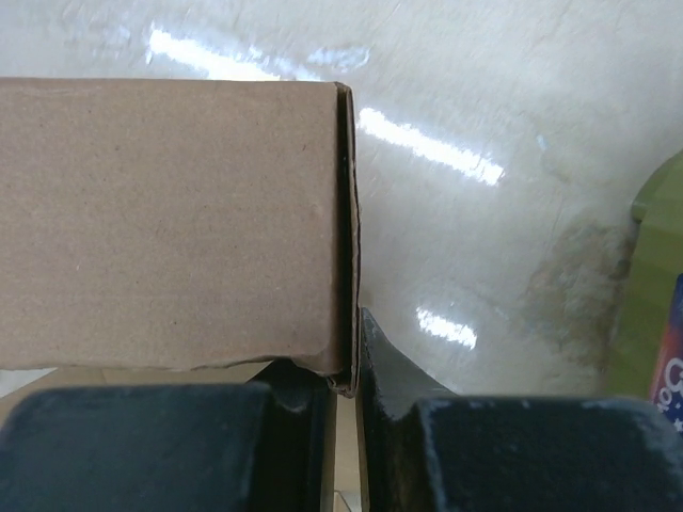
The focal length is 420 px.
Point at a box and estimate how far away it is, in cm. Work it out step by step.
Position in the image: (178, 213)
Opposite edges: (176, 369), (181, 80)
Size in the image = √((181 − 176)² + (369 − 80)²) = 289 px
Real size ≈ 5.7 cm
Distance from the camera = focal length × real size ÷ size in the image = 420 × 5.7 ÷ 289 = 8.3 cm
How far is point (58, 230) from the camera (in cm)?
8.0
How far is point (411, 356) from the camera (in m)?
0.259
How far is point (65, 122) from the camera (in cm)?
8.2
